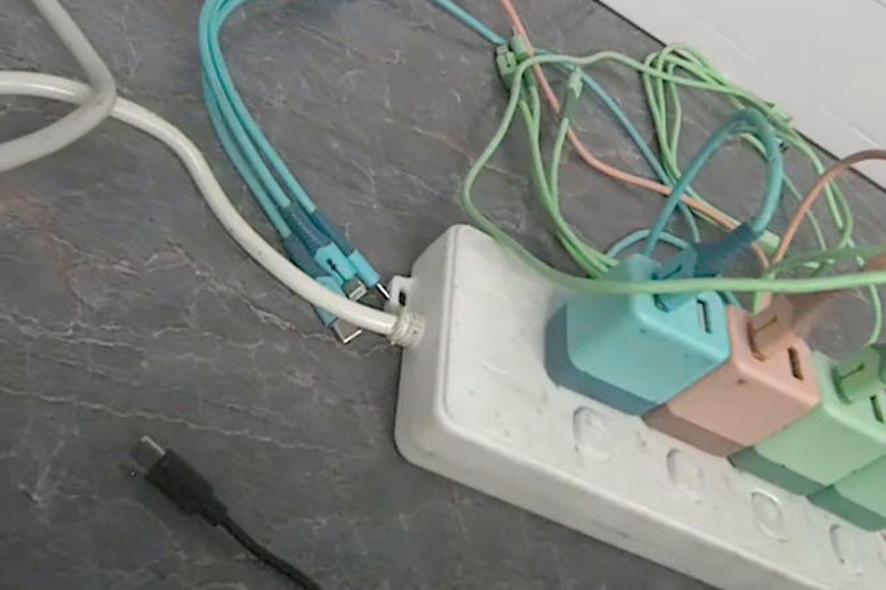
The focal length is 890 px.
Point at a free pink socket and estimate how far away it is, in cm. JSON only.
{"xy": [758, 388], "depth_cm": 29.3}
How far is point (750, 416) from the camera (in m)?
0.304
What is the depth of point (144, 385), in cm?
25.4
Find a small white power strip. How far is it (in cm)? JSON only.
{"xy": [500, 428], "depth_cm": 27.8}
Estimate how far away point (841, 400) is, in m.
0.307
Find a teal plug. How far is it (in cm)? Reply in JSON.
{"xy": [633, 349], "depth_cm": 28.1}
